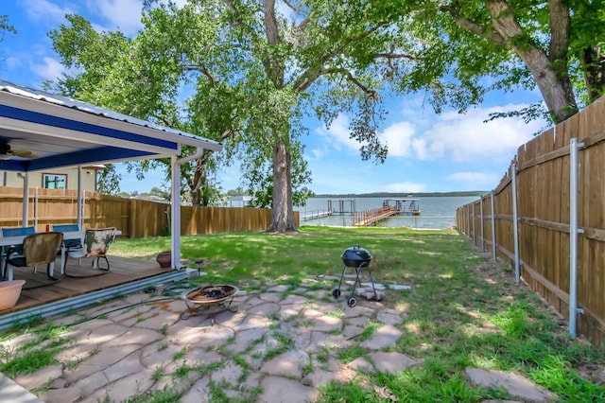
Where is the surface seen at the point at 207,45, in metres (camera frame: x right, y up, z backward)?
(-3.29, 5.39, -10.17)

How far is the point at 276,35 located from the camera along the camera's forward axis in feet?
38.6

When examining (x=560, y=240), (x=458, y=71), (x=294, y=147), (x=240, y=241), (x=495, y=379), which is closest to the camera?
(x=495, y=379)

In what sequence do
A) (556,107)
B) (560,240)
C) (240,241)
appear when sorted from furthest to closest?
(240,241)
(556,107)
(560,240)

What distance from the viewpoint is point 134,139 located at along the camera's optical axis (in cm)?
455

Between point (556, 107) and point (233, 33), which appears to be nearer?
point (556, 107)

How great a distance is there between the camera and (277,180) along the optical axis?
12438 millimetres

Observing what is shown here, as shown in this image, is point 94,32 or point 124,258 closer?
point 124,258

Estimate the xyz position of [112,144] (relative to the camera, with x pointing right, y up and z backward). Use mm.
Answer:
(-2783, 835, -4285)

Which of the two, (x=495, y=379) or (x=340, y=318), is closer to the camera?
(x=495, y=379)

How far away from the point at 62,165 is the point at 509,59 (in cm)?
1343

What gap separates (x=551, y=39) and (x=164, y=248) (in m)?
10.1

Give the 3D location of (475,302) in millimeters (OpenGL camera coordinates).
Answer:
(2158, -1260, -3670)

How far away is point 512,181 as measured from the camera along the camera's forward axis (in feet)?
14.8

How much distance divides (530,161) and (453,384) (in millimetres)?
3261

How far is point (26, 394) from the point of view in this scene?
191cm

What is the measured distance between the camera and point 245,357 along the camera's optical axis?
245 cm

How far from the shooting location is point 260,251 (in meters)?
7.30

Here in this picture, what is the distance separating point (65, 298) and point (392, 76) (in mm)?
13703

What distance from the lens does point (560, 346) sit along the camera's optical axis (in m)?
2.43

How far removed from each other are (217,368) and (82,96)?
12.8m

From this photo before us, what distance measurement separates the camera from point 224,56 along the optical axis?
10.6 m

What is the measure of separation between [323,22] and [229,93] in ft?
13.0
